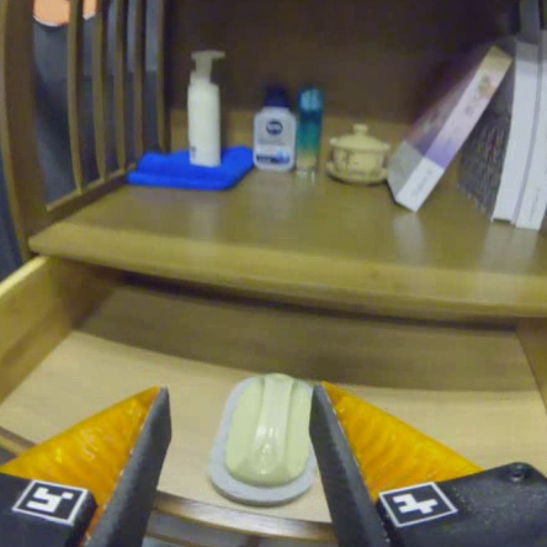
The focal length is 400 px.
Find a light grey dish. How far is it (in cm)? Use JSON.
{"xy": [244, 489], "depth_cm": 20.2}
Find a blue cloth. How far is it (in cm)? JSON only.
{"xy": [190, 170], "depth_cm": 48.6}
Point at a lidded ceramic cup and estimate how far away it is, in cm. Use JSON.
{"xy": [359, 153], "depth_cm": 48.6}
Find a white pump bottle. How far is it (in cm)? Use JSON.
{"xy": [205, 109], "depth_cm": 50.9}
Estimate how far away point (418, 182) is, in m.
0.411
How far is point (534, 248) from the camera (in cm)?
32.8
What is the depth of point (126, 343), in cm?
36.7
